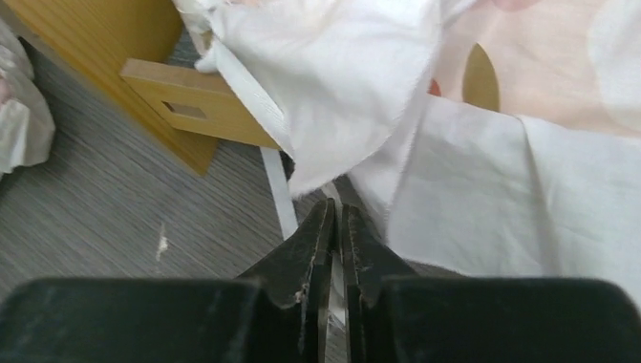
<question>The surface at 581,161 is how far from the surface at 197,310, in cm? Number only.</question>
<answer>13.9</answer>
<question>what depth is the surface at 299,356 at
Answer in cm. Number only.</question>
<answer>6.5</answer>
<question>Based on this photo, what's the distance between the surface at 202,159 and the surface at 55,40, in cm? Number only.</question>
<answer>11.7</answer>
